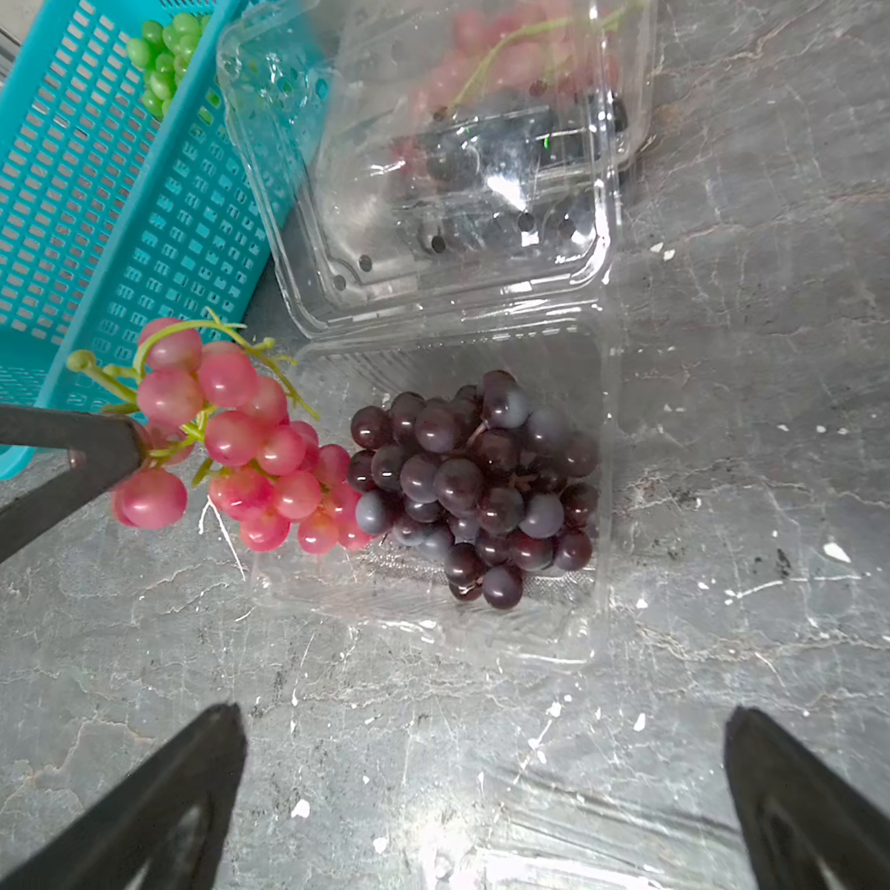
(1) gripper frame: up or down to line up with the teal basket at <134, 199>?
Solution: up
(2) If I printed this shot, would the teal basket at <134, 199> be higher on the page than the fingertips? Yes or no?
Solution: yes
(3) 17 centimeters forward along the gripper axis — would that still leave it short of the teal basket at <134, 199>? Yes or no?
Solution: yes
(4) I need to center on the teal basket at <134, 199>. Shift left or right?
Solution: left
